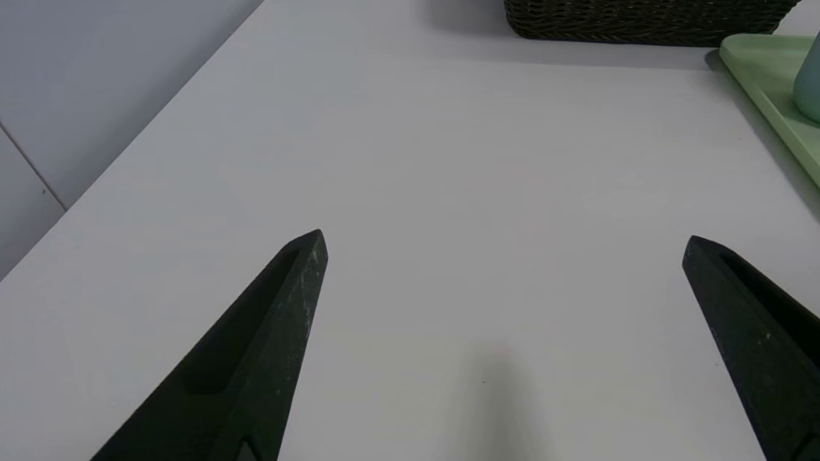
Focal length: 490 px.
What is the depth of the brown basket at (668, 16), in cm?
42.1
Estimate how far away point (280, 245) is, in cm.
24.8
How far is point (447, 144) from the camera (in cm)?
31.7
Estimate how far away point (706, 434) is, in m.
0.18
